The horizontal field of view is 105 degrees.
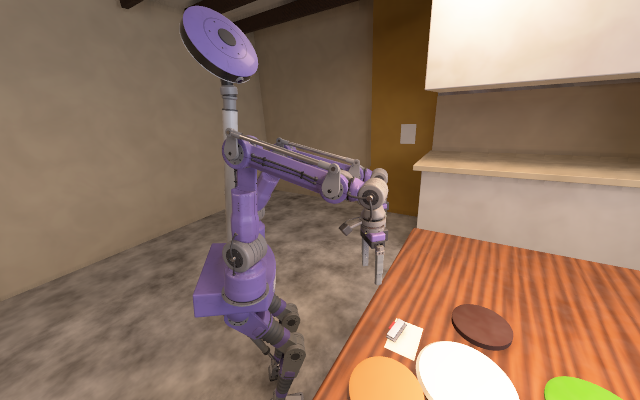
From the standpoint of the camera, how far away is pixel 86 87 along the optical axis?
2458mm

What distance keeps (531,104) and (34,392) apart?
4.277 metres

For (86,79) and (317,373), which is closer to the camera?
(317,373)

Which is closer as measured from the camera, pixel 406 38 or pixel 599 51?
pixel 599 51

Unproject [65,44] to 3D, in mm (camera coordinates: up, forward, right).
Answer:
(1440, 2297, -2357)

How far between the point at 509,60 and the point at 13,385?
377.4 centimetres

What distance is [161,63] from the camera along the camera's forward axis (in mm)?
2982

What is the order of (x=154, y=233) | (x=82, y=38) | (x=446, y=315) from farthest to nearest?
1. (x=154, y=233)
2. (x=82, y=38)
3. (x=446, y=315)

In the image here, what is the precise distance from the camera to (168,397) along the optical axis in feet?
4.478

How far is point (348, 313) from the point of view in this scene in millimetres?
1858

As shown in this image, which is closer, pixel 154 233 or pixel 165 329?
pixel 165 329

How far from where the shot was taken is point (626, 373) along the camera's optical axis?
0.662m

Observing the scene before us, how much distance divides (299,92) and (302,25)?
2.905 ft

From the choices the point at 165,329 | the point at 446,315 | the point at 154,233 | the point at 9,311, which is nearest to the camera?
the point at 446,315

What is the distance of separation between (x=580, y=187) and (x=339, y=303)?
76.19 inches

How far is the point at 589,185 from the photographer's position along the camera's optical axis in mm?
1737

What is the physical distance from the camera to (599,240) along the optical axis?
1800mm

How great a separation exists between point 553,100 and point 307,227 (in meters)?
2.810

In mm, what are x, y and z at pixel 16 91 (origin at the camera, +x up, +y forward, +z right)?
(917, 2098, -2566)

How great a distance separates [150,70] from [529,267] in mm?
3868

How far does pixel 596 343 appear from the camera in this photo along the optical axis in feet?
2.449

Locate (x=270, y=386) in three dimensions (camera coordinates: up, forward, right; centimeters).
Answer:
(-104.6, 139.2, -27.8)

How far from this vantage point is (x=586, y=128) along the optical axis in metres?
2.217
